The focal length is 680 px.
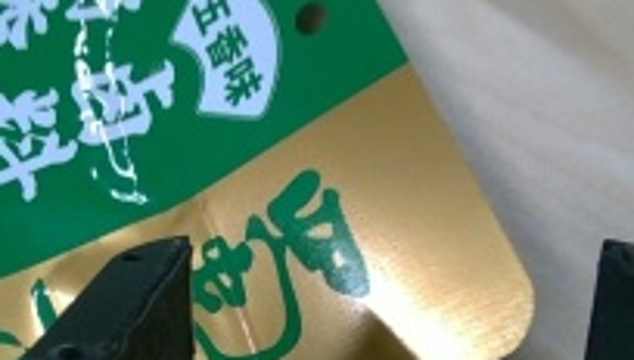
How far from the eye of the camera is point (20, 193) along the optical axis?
0.506 ft

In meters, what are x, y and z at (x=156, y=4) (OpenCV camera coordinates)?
(-0.039, -0.043, 0.170)

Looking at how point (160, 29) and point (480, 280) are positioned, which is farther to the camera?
point (160, 29)

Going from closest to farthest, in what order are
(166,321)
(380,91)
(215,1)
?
(166,321)
(380,91)
(215,1)

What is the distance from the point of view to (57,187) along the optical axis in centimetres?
15.4

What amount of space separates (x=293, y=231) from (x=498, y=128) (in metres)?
0.048

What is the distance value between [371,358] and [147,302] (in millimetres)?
58

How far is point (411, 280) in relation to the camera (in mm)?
125

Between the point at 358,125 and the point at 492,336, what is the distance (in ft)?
0.165

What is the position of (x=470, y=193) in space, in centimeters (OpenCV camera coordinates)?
(2.9, 0.3, 12.7)

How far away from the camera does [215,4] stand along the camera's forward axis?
164mm

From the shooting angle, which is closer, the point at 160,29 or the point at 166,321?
the point at 166,321

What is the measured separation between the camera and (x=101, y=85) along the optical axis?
0.163 metres

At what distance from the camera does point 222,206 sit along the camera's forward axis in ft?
0.476

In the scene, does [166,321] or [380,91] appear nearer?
[166,321]

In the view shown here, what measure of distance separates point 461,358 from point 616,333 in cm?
3.6

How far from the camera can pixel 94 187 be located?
0.501 ft

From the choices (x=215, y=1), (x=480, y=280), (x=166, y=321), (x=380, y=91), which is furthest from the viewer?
(x=215, y=1)

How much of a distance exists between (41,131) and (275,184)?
2.34 inches

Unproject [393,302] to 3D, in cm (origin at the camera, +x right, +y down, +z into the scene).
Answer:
(1.4, 2.3, 12.5)

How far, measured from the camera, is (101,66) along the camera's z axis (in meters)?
0.165

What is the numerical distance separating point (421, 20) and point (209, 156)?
2.26 inches

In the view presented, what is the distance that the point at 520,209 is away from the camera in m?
0.135
